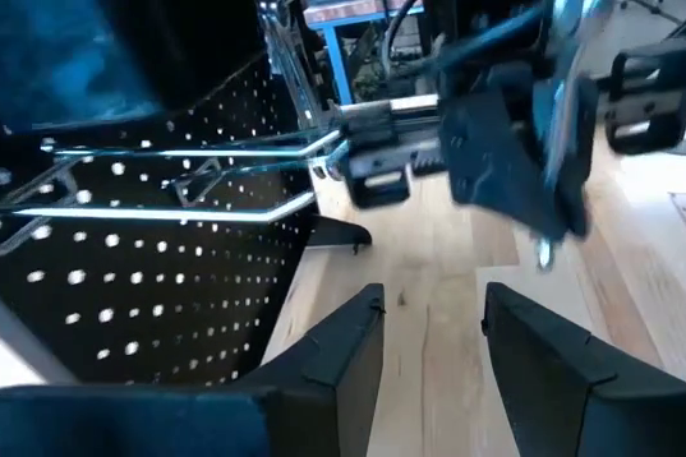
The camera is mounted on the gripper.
Tell me the distance from the camera to the board located at [132, 278].
Options: 466 millimeters | 103 millimeters | 219 millimeters | 48 millimeters
Answer: 219 millimeters
Sideways, where's the board located at [132, 278] compared to the fingertips?
Options: right 155 millimeters | left 155 millimeters
Answer: left 155 millimeters
